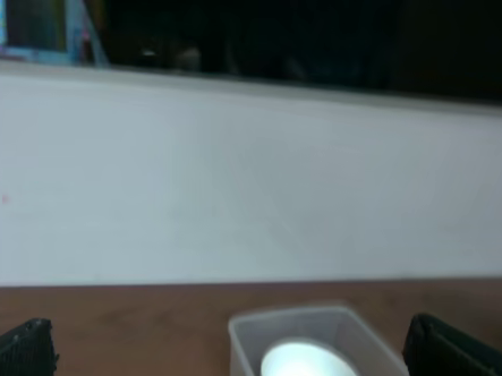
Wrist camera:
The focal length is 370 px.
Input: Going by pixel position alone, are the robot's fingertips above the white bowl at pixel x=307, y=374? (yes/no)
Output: yes
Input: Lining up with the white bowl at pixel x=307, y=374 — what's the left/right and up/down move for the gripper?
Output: 110 mm to the right; 330 mm down
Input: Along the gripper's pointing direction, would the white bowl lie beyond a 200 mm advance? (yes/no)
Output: yes
